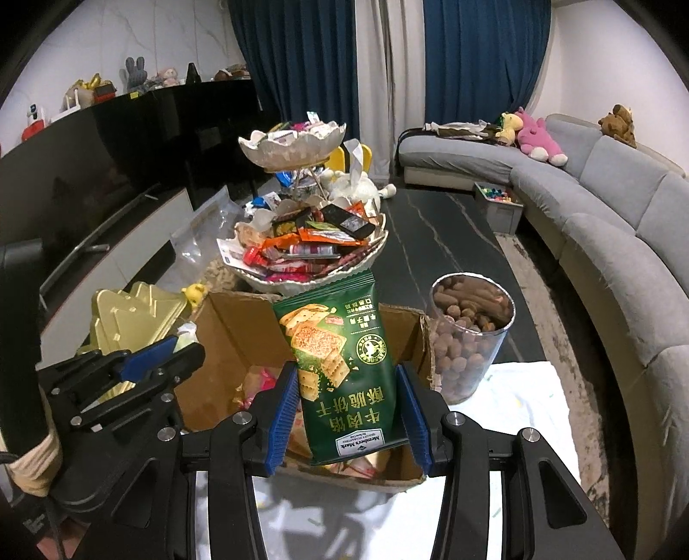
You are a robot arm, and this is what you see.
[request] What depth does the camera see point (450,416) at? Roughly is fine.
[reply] 7 cm
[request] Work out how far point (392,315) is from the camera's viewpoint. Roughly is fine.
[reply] 24 cm
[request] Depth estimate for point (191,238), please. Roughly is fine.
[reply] 42 cm
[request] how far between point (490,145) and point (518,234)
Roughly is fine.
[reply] 70 cm
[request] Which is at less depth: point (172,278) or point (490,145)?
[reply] point (172,278)
